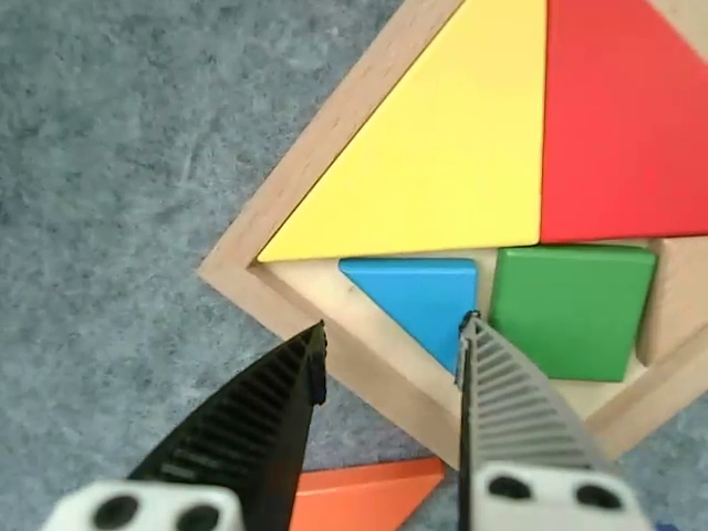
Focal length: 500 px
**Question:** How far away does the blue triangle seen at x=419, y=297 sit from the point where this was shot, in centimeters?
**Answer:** 12.7 centimeters

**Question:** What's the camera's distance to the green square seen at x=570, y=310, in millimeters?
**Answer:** 123 millimeters

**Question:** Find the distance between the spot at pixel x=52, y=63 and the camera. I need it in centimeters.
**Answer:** 12.4 centimeters

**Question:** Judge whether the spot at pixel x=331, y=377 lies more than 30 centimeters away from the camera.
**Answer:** no

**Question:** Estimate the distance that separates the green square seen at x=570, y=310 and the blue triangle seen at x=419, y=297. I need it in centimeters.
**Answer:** 3.7 centimeters

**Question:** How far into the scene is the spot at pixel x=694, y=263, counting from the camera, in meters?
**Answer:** 0.118 meters

